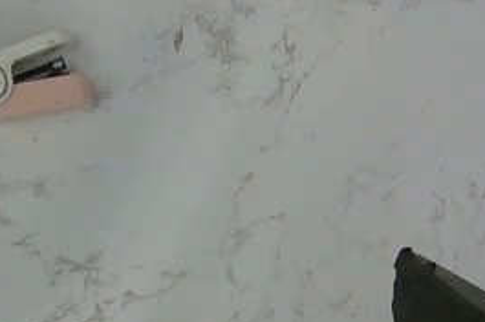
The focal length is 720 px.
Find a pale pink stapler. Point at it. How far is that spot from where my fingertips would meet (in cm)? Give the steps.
Where the fingertips would meet: at (188, 273), depth ≈ 14.9 cm
Pale pink stapler: at (15, 81), depth ≈ 37.0 cm
Forward = object depth − fingertip depth = 37.0 − 14.9 = 22.1 cm
Right of the fingertips ≈ -9.3 cm
Down from the fingertips ≈ -6.8 cm
Straight-line distance = √(forward² + right² + down²) = √(22.1² + (-9.3)² + (-6.8)²) = 24.9 cm
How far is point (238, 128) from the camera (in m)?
0.433
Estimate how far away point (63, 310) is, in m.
0.388
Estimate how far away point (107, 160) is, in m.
0.404
